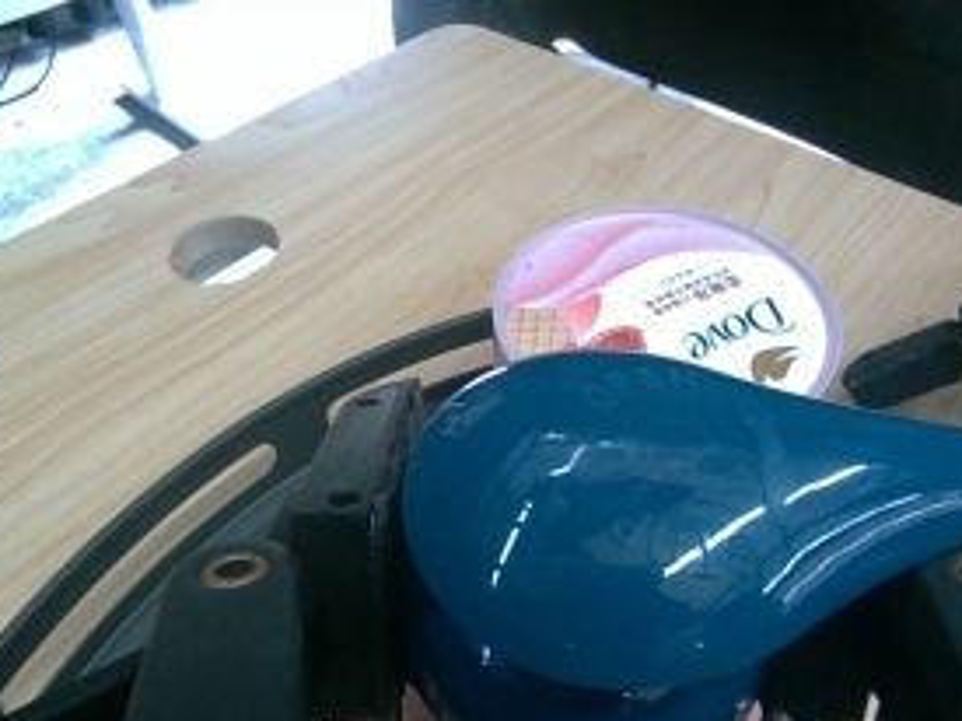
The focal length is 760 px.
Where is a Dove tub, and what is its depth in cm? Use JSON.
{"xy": [669, 316], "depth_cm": 21.1}
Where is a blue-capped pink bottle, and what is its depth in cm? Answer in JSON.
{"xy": [662, 526], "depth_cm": 6.8}
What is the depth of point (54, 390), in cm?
29.5
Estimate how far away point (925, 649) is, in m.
0.066
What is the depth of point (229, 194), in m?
0.377
